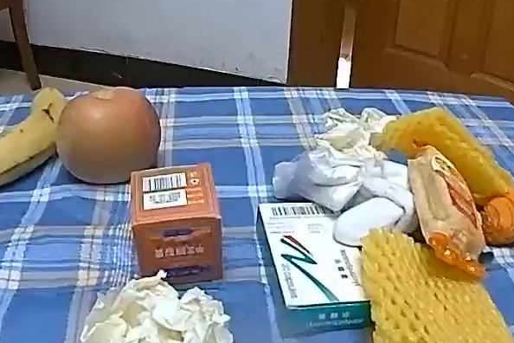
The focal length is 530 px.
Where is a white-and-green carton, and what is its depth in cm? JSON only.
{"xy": [315, 267], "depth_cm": 27.2}
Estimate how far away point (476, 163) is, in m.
0.317
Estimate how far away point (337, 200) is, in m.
0.302
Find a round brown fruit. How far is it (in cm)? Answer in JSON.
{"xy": [107, 132], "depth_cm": 33.1}
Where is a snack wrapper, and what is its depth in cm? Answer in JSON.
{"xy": [447, 204], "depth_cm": 27.4}
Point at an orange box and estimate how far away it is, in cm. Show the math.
Position in the image: (175, 223)
Edges: (131, 229), (221, 221)
Span in the image = sqrt((221 - 131)^2 + (229 - 221)^2) = 90 px
Real span: about 4.4 cm
Depth = focal length * real span / span in the image = 530 * 4.4 / 90 = 25.9 cm
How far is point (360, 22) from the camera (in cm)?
176.0
